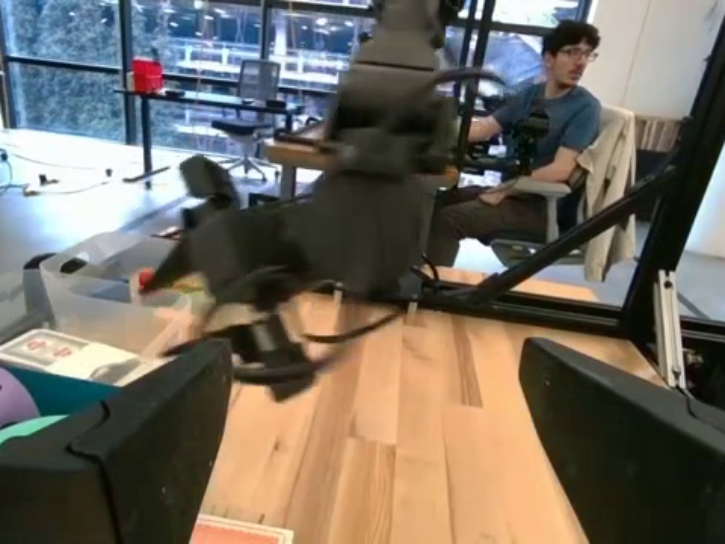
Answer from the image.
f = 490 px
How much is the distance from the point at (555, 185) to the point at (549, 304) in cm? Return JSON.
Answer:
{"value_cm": 140.7}
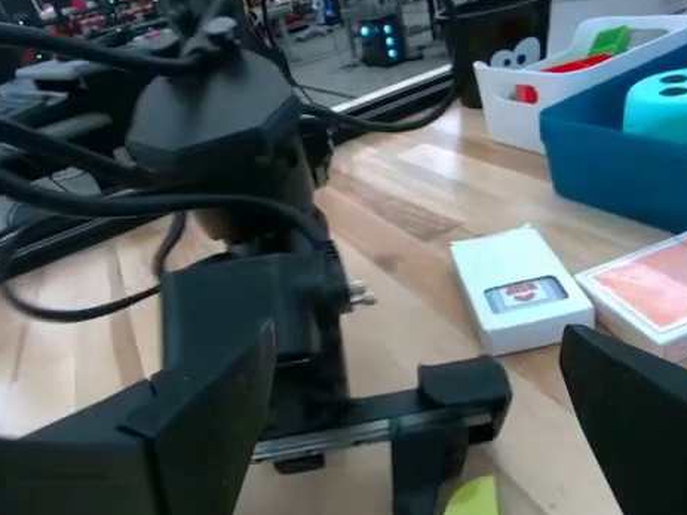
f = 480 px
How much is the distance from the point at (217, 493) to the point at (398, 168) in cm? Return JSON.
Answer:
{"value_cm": 46.9}
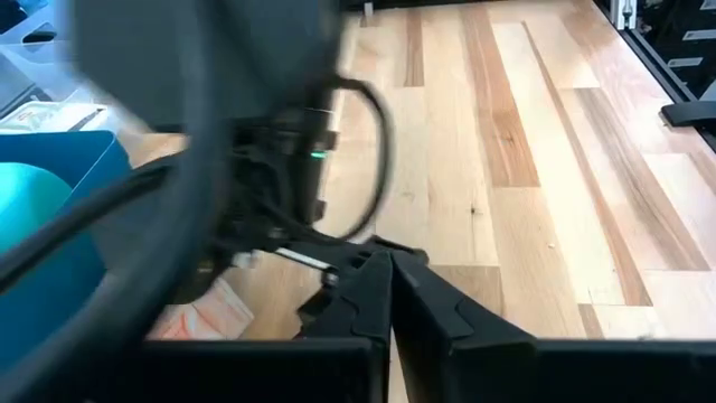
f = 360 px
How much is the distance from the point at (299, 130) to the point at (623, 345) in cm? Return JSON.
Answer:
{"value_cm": 13.9}
